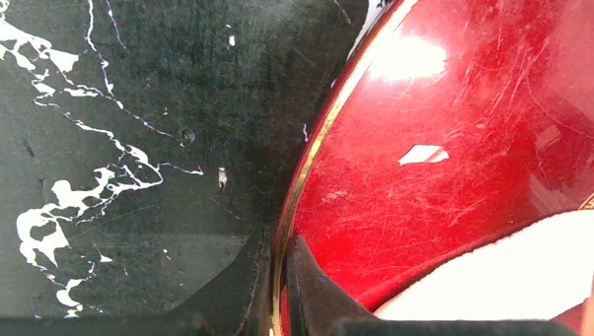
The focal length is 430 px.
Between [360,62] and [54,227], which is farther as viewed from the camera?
[54,227]

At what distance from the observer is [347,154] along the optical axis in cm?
13.0

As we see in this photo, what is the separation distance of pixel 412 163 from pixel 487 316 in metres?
0.09

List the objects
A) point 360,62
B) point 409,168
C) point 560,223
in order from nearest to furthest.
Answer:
1. point 360,62
2. point 409,168
3. point 560,223

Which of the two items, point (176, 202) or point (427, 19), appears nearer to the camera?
point (427, 19)

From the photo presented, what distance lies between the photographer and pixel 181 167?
0.13 m

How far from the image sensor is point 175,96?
120 mm

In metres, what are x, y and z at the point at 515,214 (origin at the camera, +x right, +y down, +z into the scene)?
(0.079, 0.017, 0.155)

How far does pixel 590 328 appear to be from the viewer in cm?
12.3

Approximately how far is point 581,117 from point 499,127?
0.03 m

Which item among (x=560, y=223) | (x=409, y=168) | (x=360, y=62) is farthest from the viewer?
(x=560, y=223)

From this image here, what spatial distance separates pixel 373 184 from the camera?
138 mm

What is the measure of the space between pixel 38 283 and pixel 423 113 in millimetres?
150

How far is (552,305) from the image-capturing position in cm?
18.4

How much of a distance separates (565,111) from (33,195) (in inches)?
6.65

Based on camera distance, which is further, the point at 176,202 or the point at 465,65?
the point at 176,202

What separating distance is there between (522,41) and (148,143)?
0.11m

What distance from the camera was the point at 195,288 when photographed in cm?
16.6

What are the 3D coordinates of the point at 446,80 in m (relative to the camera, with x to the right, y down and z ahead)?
(0.042, -0.024, 0.121)

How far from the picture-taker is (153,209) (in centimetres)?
14.1

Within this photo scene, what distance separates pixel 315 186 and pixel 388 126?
29 mm

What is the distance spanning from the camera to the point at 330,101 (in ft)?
0.38

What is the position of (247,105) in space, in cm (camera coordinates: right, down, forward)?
(-1.5, -1.8, 12.4)
